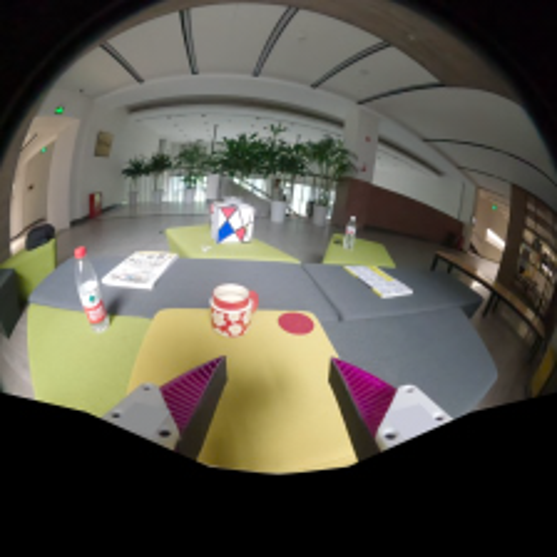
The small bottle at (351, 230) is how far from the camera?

about 1424mm

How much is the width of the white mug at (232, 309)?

about 95mm

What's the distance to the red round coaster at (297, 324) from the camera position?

about 532mm

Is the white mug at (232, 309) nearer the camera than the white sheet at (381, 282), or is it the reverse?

the white mug

